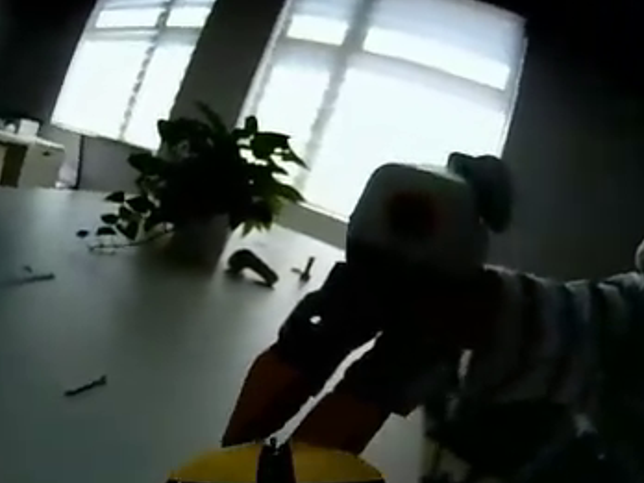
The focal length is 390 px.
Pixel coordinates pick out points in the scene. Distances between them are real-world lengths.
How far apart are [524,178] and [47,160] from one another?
11.483 ft

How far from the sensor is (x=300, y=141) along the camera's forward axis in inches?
104.18

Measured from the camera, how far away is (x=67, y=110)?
3345 millimetres

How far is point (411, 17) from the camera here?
243.0 centimetres

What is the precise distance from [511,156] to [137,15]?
3539 millimetres

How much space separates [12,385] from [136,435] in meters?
0.126

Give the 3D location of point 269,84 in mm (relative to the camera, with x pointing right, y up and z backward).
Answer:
(-356, 1159, -2702)

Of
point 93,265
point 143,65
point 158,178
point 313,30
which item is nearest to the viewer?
point 93,265

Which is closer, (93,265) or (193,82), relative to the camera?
(93,265)

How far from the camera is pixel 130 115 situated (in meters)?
3.119

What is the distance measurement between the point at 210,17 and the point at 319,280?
2699 millimetres

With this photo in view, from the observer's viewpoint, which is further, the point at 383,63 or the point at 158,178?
the point at 383,63

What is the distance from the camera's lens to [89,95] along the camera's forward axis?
326.3cm

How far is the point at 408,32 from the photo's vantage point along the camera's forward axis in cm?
244.1

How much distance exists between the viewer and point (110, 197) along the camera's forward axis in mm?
803

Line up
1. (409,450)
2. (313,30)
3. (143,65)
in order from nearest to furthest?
(409,450) < (313,30) < (143,65)

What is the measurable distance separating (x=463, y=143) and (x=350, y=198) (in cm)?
83.6

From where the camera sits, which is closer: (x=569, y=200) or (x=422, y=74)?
(x=569, y=200)

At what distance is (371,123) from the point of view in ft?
8.277

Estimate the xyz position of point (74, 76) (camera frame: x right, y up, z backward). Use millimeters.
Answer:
(-2563, 1851, -3337)

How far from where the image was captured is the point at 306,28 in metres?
2.631

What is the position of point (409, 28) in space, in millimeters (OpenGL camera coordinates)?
(660, 1497, -2437)

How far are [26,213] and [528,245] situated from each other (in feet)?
8.149
